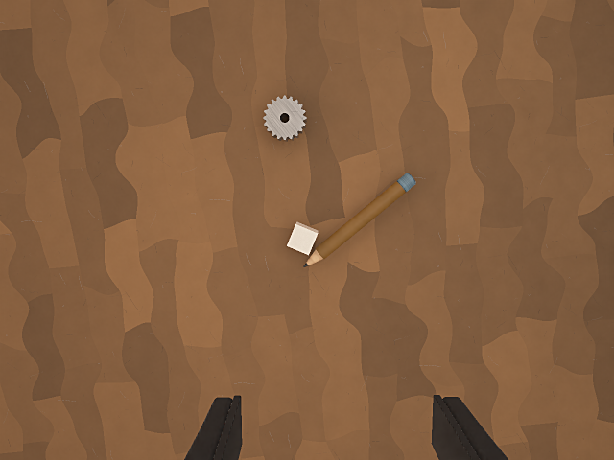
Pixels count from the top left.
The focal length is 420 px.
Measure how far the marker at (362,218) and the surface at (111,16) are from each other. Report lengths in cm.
about 29.1cm

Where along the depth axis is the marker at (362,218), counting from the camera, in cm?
about 38.1cm

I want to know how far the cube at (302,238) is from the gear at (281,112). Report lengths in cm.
about 11.2cm

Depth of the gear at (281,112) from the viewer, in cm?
about 36.6cm

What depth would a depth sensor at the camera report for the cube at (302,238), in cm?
about 37.7cm

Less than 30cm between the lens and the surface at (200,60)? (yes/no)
no

